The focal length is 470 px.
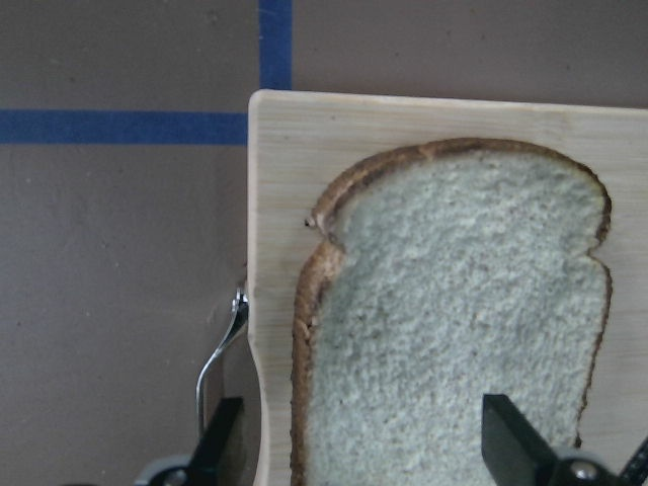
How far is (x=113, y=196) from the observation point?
147mm

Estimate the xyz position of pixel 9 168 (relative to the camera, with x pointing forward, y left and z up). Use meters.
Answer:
(0.140, 0.096, 0.021)

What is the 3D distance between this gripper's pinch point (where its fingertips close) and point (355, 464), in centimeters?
1.8

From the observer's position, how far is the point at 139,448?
0.571 feet

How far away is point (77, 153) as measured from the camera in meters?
0.141

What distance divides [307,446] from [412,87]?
0.405ft

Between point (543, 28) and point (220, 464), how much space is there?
164 mm

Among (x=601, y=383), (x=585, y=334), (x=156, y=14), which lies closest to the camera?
(x=156, y=14)

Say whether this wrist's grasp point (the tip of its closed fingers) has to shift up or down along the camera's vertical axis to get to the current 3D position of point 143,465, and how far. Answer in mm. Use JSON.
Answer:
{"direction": "down", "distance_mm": 25}

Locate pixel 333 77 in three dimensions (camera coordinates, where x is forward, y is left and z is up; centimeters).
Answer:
(14.8, -0.1, 5.1)

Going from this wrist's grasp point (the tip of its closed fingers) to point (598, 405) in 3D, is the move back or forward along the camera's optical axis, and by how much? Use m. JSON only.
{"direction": "forward", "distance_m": 0.030}

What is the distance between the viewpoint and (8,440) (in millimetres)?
165

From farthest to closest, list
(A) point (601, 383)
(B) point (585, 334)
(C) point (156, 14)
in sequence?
(A) point (601, 383) > (B) point (585, 334) > (C) point (156, 14)

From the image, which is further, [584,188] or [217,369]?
[217,369]

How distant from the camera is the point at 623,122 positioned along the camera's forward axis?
0.156 metres

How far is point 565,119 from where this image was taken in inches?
5.99

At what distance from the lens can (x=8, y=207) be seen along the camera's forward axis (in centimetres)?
14.3

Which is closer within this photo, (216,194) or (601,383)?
(216,194)

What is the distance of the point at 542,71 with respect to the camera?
0.521 feet

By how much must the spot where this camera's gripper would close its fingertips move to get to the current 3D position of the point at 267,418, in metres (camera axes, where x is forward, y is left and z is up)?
(0.005, 0.033, -0.003)

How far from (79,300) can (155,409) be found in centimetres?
4.9

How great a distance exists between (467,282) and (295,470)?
8.8cm

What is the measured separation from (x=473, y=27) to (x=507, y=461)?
0.131 metres

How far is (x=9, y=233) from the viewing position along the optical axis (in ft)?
0.475

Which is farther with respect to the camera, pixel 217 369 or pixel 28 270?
pixel 217 369

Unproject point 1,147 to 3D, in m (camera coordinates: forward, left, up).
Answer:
(0.138, 0.097, 0.027)

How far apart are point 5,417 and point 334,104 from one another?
0.155m
